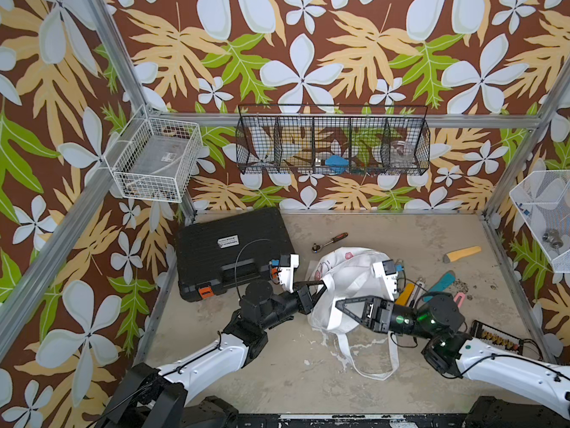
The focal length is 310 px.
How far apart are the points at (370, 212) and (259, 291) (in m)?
0.740
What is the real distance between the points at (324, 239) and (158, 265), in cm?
57.6
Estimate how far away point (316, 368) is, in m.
0.863
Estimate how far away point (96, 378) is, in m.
0.734
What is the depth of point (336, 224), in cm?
120.6
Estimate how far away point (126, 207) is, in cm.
87.2
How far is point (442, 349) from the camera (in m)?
0.604
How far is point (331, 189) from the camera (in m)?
1.182
